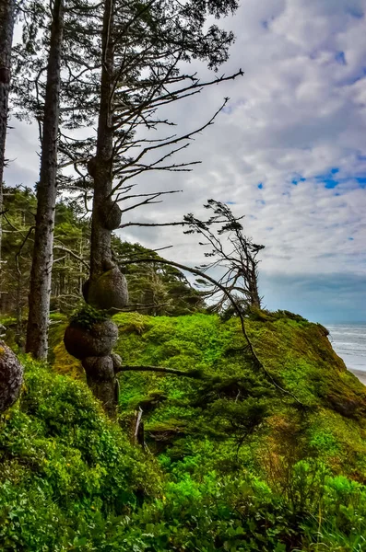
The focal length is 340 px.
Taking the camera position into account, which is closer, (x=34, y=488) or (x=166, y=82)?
(x=34, y=488)

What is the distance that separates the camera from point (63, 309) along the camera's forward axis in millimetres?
20172

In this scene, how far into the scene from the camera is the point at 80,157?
24.8 ft

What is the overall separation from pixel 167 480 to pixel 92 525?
2738mm

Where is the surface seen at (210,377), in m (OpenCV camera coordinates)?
(0.40, 1.47, 4.84)

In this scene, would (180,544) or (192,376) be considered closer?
(180,544)

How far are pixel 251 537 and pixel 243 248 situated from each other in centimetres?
1129

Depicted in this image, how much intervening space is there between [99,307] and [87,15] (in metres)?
6.07

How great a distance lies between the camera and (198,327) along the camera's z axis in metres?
11.2

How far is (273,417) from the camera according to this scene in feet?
22.3

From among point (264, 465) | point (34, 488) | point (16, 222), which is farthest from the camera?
point (16, 222)

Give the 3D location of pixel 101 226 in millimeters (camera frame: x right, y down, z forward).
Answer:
(-1139, -692, 4727)

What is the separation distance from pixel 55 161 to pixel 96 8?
3.11m

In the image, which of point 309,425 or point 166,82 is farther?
point 309,425

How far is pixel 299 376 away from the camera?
26.6 ft

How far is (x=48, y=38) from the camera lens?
24.4 feet

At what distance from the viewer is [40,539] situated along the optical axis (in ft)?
7.10

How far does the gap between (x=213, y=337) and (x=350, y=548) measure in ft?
27.4

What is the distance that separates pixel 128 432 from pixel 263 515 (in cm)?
293

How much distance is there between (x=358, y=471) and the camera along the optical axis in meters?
5.51

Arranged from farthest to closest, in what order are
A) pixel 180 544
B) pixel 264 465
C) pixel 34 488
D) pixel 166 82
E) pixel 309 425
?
pixel 309 425
pixel 264 465
pixel 166 82
pixel 34 488
pixel 180 544

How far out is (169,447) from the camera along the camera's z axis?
666cm

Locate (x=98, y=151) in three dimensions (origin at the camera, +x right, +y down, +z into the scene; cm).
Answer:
(-123, -181, 489)
